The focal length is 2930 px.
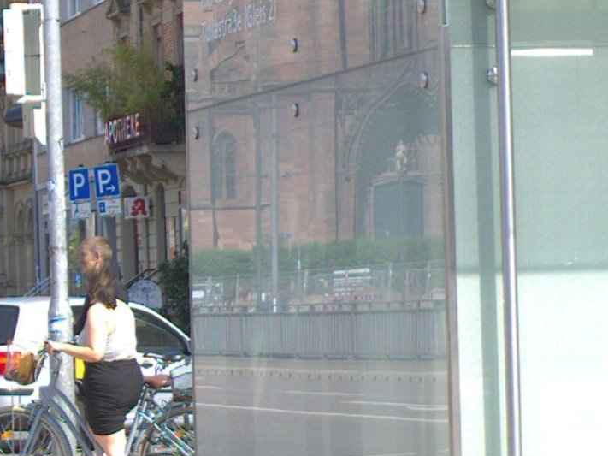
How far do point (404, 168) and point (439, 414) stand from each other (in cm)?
84

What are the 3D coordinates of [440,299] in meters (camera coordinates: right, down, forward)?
(0.46, 0.24, 9.92)

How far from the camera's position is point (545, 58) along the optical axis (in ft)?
31.5

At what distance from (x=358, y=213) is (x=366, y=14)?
717mm

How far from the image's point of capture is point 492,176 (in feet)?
31.5

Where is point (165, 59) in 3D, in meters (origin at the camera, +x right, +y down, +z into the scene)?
(-3.11, -3.76, 65.96)

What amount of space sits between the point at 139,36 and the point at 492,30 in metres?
65.4

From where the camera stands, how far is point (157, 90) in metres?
67.0

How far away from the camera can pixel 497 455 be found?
377 inches

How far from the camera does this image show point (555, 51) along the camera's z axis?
9690 millimetres

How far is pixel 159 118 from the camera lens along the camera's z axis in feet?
223

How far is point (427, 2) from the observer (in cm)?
998

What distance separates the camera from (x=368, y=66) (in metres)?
10.6

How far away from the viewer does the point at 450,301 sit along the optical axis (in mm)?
9789

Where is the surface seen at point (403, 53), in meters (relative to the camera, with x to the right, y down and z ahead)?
(0.35, -0.60, 10.28)
